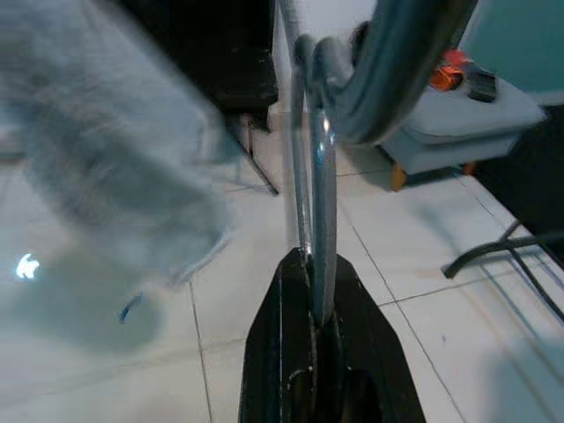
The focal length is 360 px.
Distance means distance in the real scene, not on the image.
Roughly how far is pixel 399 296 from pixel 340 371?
98.9 centimetres

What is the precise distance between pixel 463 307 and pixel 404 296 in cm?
16.0

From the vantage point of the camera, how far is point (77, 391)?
78.0cm

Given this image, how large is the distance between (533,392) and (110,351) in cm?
99.1

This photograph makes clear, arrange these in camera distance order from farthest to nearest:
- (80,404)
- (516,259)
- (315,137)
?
1. (516,259)
2. (80,404)
3. (315,137)

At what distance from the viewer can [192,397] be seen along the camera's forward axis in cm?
80.2

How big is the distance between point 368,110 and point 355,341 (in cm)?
4.2

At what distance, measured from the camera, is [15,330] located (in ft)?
2.785

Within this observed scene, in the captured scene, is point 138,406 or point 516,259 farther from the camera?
point 516,259

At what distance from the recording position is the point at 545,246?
113.7 centimetres

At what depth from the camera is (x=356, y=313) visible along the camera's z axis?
0.073 meters

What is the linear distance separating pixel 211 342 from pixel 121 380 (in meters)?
0.209

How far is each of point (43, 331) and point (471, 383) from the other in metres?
1.015

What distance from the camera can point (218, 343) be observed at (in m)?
0.879

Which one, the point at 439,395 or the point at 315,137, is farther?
the point at 439,395

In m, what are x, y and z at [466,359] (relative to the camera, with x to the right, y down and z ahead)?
(0.451, 0.374, 0.870)

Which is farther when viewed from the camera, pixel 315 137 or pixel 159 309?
pixel 159 309

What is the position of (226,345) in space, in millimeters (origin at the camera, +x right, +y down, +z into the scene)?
(-135, 339, 877)

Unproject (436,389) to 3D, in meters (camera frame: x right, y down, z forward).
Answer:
(0.359, 0.424, 0.825)

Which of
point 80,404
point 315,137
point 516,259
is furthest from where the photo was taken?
point 516,259

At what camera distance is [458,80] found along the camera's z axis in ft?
3.791

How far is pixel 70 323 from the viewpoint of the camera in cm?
87.3

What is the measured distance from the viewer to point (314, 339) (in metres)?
0.068
